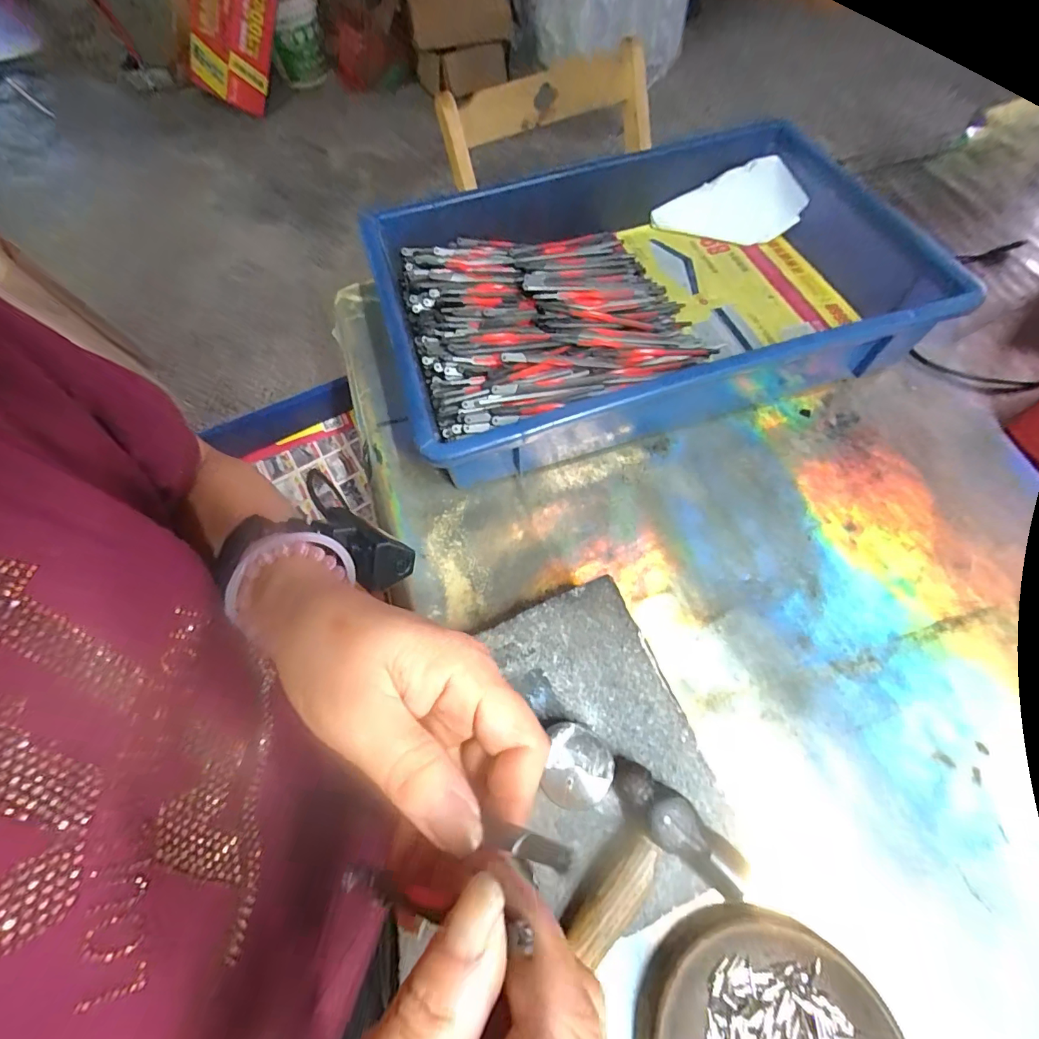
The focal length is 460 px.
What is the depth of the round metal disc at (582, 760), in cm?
22.1
